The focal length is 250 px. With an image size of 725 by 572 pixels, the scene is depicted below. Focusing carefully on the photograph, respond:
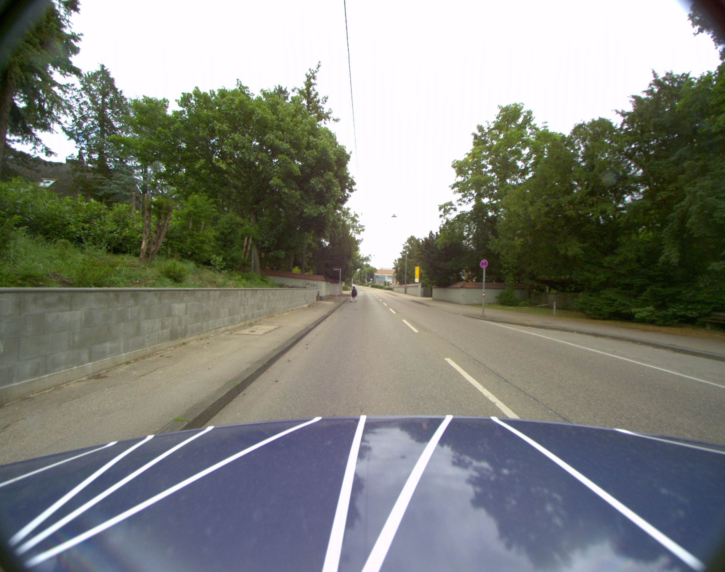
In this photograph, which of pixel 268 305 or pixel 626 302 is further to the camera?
pixel 626 302

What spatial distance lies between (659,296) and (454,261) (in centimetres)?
1361

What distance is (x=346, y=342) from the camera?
293 inches

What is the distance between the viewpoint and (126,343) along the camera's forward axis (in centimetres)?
417

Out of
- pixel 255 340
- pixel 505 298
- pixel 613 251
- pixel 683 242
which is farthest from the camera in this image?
pixel 505 298

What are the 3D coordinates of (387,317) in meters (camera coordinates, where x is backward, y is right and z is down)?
(-13.07, 1.20, 1.46)

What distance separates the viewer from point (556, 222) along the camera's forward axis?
1266cm

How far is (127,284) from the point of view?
6.40 metres

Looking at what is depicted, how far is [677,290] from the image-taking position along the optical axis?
410 inches

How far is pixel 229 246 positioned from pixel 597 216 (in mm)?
16375

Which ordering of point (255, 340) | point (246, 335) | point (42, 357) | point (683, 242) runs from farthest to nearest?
point (683, 242), point (246, 335), point (255, 340), point (42, 357)

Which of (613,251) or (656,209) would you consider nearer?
(656,209)

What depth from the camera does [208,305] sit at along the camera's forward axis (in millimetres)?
6432

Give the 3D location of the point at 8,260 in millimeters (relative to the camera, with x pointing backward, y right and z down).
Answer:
(-4477, -6256, -498)

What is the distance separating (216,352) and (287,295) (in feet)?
24.2

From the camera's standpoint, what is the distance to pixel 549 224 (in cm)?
1290

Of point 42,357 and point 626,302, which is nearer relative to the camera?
point 42,357

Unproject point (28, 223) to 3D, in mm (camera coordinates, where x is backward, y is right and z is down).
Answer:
(-5820, -7659, -1490)

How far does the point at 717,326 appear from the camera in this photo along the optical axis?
9280 millimetres

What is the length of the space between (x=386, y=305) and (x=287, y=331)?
500 inches

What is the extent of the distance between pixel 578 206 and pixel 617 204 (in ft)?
10.0

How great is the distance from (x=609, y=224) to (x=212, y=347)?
1635cm

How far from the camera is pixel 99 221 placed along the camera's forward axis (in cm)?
747
